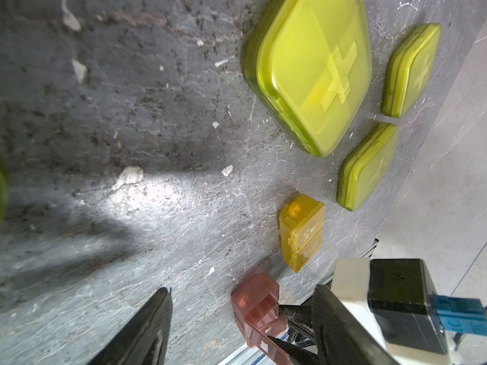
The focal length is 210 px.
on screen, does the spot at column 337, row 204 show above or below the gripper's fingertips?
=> The spot at column 337, row 204 appears above the gripper's fingertips in the image.
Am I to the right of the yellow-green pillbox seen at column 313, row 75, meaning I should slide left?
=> no
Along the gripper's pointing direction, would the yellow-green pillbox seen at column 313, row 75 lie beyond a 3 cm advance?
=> yes
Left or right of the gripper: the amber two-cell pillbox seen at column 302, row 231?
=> From what I can see, right.
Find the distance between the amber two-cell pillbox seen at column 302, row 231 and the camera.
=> Estimated at 16.3 cm.
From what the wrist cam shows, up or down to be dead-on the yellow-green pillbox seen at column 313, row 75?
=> Move the hand up.
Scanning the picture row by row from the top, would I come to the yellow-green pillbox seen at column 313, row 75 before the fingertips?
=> Yes.
